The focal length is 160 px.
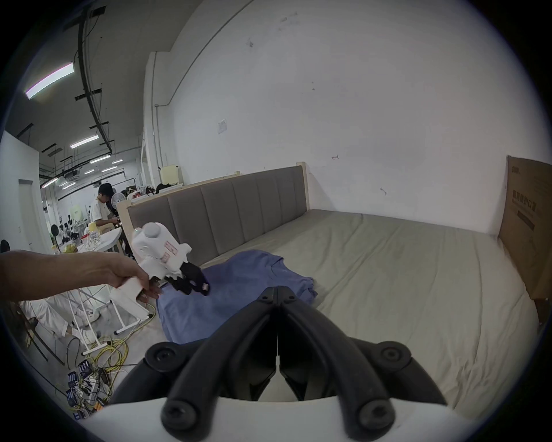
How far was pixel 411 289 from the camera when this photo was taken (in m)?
0.352

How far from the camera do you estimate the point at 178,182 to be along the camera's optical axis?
3.329m

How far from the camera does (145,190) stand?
265.6 centimetres

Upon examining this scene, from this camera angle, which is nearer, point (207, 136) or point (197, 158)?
point (207, 136)

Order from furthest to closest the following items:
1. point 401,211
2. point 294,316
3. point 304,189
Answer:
point 304,189, point 401,211, point 294,316

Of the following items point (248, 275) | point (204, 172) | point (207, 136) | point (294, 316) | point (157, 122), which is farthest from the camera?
point (157, 122)

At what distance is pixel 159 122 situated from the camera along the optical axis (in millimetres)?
3108

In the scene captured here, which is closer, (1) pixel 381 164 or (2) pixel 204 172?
(1) pixel 381 164

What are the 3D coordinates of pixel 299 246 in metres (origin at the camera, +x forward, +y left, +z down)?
(0.746, -0.111, 0.117)

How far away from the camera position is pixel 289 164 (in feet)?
4.310

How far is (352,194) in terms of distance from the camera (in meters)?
1.041

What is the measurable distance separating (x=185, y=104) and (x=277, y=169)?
2902mm

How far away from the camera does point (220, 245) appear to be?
0.762 m

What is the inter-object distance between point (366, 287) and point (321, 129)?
1.042 meters

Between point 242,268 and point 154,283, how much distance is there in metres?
0.346

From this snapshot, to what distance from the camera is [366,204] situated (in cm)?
98.9

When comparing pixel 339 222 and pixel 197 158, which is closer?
pixel 339 222

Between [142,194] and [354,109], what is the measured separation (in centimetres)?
379.7

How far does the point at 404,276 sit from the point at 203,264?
0.818 meters

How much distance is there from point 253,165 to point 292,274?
1.343 m

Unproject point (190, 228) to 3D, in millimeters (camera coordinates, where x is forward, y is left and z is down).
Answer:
(641, 369, 31)

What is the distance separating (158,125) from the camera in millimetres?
3110

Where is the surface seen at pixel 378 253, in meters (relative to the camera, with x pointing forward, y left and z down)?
(0.570, -0.415, 0.130)
